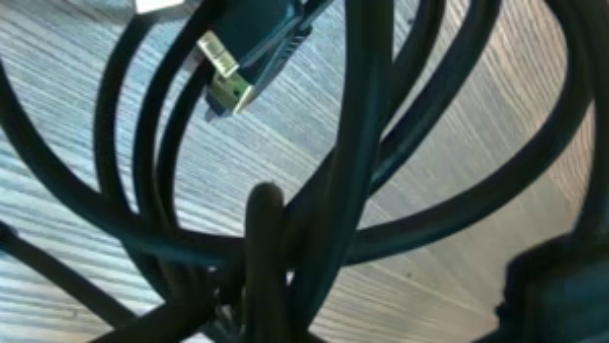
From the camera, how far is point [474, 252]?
Approximately 49.0 cm.
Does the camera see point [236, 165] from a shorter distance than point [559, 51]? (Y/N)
Y.
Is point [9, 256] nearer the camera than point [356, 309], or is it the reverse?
Point [9, 256].
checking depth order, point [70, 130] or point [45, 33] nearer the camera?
Point [45, 33].
